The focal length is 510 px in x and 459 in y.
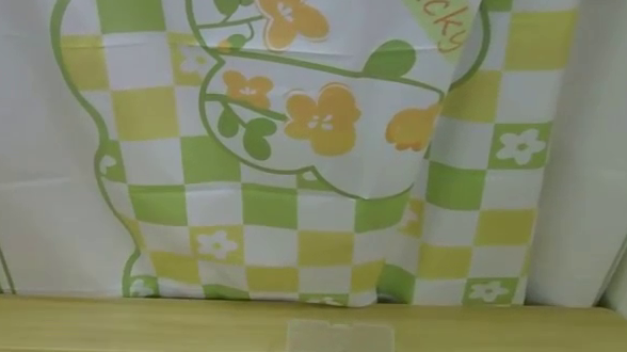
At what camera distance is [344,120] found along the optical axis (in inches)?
22.32

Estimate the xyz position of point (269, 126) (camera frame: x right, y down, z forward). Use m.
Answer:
(-0.051, -0.064, 0.593)

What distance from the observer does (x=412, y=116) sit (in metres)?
0.57

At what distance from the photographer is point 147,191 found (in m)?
0.66

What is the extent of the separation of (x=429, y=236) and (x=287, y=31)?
386 mm

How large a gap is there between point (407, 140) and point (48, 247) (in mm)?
534

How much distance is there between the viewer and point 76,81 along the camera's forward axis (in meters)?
0.56

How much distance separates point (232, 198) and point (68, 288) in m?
0.33

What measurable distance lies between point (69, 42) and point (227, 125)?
7.94 inches

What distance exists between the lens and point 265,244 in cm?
69.1

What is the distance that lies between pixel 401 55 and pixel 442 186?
236mm

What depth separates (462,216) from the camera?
706 millimetres

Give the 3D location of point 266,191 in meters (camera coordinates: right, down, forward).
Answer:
(-0.060, 0.021, 0.655)

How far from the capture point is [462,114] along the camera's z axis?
611 mm

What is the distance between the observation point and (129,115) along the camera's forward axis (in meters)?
0.59

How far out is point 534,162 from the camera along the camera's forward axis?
0.65 m

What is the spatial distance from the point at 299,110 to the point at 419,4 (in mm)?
175

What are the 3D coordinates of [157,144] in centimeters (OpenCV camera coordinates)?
(-19.1, -4.2, 61.7)
